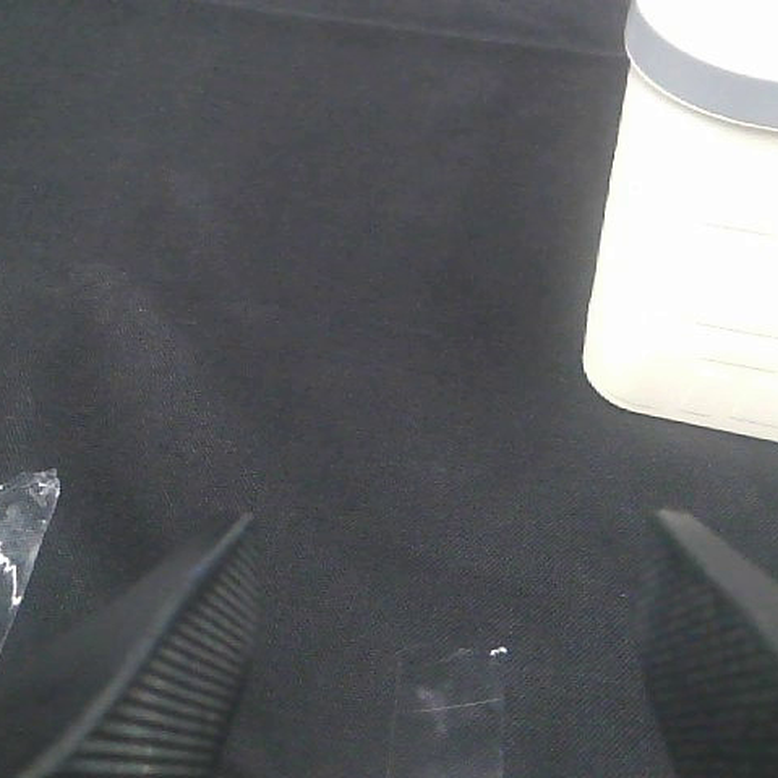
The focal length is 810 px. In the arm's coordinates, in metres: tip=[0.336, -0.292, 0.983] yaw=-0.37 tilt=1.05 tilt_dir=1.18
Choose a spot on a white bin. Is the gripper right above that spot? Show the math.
White bin: pixel (772, 276)
Going straight down, the gripper lands: below the picture
Offset right in the picture ≈ 0.143 m
Offset up in the picture ≈ 0.187 m
Picture right, in the arm's axes = (cos(yaw), sin(yaw)) = (cos(-0.37), sin(-0.37)) = (0.932, -0.362)
Picture up, in the arm's axes = (-sin(yaw), cos(yaw)) = (0.362, 0.932)
Move = offset right * picture right + offset up * picture up = 0.143 * (0.932, -0.362) + 0.187 * (0.362, 0.932) = (0.201, 0.123) m
New position = tip + move = (0.336, -0.292) + (0.201, 0.123) = (0.537, -0.169) m
Length of the move = sqrt(0.201^2 + 0.123^2) = 0.236 m
Lined up (within 0.02 m)? 0.236 >= 0.02, so no
